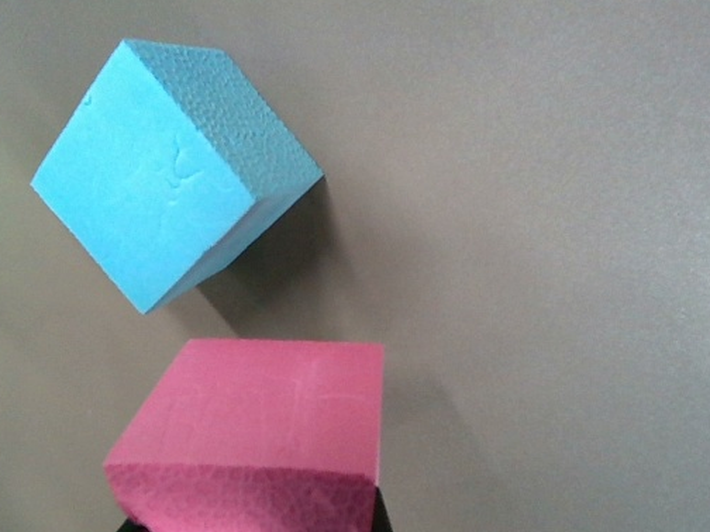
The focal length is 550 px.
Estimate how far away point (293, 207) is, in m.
0.213
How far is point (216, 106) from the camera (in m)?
0.166
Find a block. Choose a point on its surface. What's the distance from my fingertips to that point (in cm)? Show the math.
Where the fingertips would meet: at (264, 530), depth ≈ 16.4 cm
Block: at (173, 163), depth ≈ 15.4 cm
Ahead = object depth - fingertip depth = 15.4 - 16.4 = -1.0 cm
Right of the fingertips ≈ -2.5 cm
Down from the fingertips ≈ -10.8 cm
Distance = √(ahead² + right² + down²) = √((-1.0)² + (-2.5)² + (-10.8)²) = 11.1 cm
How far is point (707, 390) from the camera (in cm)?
18.3
